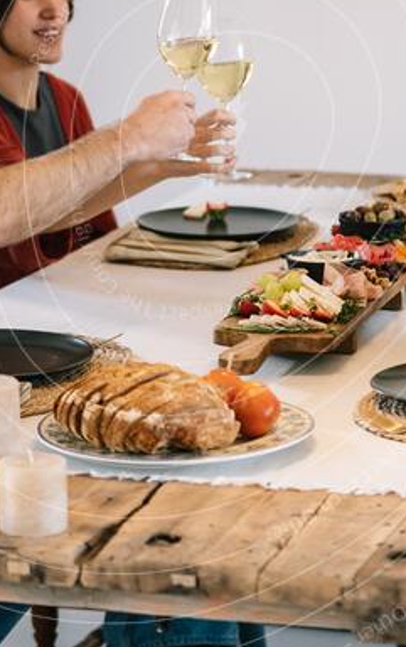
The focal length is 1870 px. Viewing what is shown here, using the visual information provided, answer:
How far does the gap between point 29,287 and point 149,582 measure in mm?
1125

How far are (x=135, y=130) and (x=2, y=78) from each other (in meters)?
0.89

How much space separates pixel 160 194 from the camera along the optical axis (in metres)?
5.24

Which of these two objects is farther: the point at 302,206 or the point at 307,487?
the point at 302,206

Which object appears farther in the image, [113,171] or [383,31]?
[383,31]

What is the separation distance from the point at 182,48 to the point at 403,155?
8.52ft

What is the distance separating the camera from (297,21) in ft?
16.5

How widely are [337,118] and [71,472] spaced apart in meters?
3.34

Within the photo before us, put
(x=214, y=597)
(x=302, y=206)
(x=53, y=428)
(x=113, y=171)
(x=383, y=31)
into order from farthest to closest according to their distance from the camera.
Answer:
(x=383, y=31) > (x=302, y=206) > (x=113, y=171) > (x=53, y=428) > (x=214, y=597)

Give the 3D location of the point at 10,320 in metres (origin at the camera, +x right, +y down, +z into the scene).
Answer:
(-0.25, 0.00, 2.49)

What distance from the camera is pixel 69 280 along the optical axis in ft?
8.93

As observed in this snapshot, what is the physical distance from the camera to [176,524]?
169 cm

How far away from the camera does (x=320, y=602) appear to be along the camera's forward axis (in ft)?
5.15

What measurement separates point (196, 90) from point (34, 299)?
2829 mm

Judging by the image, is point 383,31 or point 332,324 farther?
point 383,31

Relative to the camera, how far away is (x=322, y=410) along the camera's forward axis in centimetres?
205

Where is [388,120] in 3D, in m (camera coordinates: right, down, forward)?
(0.50, -0.55, 5.01)

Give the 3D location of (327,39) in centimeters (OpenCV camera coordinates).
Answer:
(34, -76, 500)

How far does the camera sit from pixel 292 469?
1845 mm

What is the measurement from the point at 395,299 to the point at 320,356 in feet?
0.98

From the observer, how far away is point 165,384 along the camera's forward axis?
1829 millimetres

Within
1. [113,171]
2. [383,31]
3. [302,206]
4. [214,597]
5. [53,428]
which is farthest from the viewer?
[383,31]

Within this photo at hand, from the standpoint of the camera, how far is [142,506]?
174 centimetres
